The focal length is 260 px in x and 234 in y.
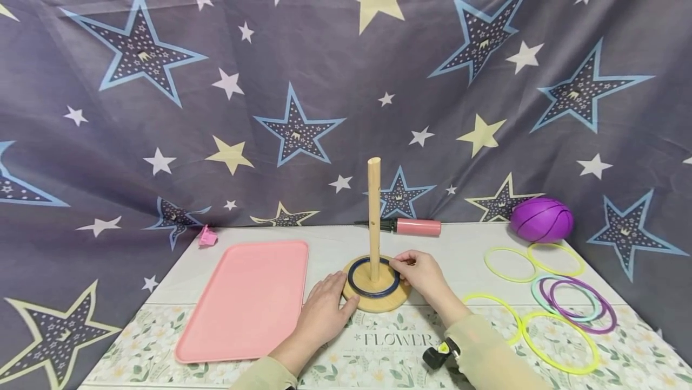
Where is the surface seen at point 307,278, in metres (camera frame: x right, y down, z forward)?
(-0.105, 0.214, 0.603)

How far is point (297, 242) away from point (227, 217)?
0.223 metres

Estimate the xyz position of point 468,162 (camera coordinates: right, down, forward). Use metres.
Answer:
(0.294, -0.093, 0.662)

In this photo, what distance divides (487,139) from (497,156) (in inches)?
2.66

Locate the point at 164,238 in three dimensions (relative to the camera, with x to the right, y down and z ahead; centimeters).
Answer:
(-45.6, 11.6, 63.3)

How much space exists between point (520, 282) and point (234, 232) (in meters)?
0.743

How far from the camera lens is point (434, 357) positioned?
41.1 cm

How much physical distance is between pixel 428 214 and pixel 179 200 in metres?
0.648

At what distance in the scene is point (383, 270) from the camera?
59.9 centimetres

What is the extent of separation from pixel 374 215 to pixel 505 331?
343 millimetres

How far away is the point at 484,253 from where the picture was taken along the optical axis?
0.641 metres

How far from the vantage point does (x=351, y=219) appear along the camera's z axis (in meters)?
0.771

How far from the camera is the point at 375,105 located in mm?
520

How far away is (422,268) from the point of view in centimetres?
51.6

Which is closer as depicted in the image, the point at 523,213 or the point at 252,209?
the point at 523,213

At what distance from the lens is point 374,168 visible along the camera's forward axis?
1.302 feet

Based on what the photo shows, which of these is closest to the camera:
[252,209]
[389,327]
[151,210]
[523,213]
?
[389,327]

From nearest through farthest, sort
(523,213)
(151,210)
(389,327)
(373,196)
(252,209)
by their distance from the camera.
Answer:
(373,196) < (389,327) < (151,210) < (523,213) < (252,209)

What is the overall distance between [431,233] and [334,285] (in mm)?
311

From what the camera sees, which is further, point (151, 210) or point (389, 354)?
point (151, 210)

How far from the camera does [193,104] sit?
1.820 ft

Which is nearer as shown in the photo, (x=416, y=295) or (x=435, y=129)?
(x=416, y=295)

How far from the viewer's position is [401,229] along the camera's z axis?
71.0cm
